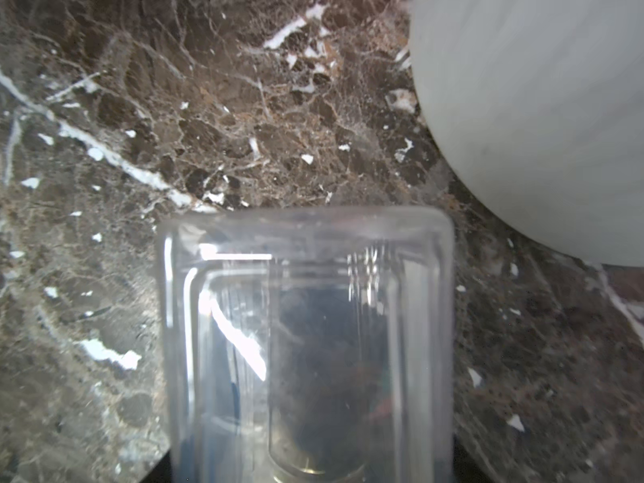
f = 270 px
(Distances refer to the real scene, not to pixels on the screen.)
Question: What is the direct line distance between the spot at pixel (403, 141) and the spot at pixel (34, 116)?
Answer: 19.7 cm

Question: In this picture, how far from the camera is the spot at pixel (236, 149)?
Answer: 14.3 cm

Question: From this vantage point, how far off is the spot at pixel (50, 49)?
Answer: 14.7 cm

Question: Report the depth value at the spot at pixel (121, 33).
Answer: 14.8 cm

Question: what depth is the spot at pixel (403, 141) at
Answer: 14.6 cm

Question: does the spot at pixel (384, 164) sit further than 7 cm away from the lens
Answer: Yes

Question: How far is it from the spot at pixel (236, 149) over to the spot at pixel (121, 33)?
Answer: 8.9 cm

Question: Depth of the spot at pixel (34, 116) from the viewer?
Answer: 14.2 cm

